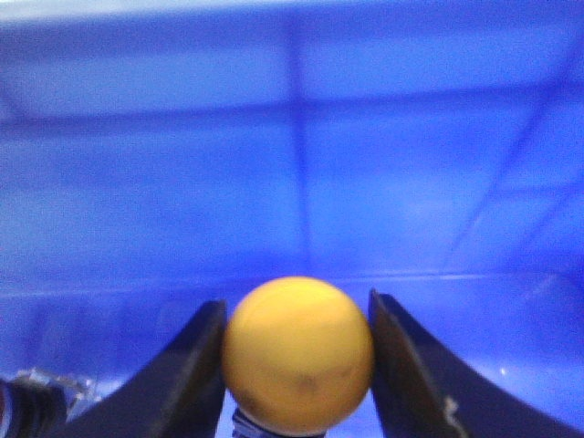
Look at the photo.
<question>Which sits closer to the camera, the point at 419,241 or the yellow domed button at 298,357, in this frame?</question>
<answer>I'd say the yellow domed button at 298,357.</answer>
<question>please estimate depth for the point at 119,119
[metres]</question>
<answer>The depth is 0.122 metres.</answer>
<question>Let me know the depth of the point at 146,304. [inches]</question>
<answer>Around 9.0 inches.</answer>
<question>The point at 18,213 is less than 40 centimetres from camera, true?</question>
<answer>yes</answer>
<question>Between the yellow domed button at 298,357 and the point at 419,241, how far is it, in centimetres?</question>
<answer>Close to 10.8 centimetres.</answer>
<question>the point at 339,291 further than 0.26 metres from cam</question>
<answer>no</answer>
